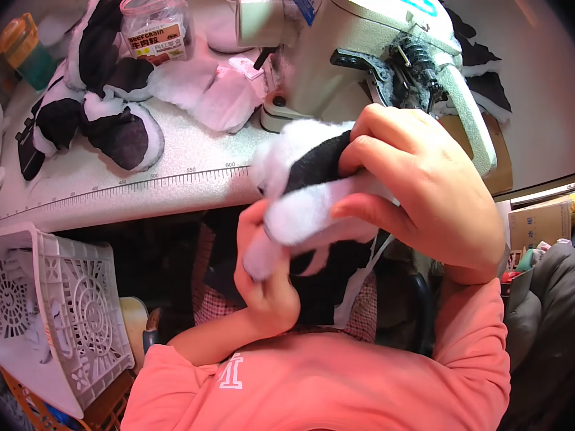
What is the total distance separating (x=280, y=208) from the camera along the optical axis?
13.1 centimetres

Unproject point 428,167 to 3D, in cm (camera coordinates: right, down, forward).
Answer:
(7.3, -2.5, 9.6)

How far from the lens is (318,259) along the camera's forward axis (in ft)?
0.603

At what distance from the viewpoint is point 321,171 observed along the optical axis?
160 mm

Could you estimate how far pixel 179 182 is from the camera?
0.249 m

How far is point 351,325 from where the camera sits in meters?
0.361

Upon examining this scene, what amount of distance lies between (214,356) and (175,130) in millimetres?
300

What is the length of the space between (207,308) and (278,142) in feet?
1.274

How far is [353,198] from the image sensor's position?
133 mm

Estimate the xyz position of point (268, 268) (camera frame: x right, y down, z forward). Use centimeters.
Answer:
(-1.4, 3.9, 15.8)

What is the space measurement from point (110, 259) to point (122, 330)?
17.9 centimetres

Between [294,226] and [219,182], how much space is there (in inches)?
6.33

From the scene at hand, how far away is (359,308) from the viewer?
0.401 meters

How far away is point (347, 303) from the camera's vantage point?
1.064 feet

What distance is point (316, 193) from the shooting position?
141 millimetres

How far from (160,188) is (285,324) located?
0.699 ft

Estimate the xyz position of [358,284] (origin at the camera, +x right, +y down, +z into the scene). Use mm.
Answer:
(116, 113, 336)
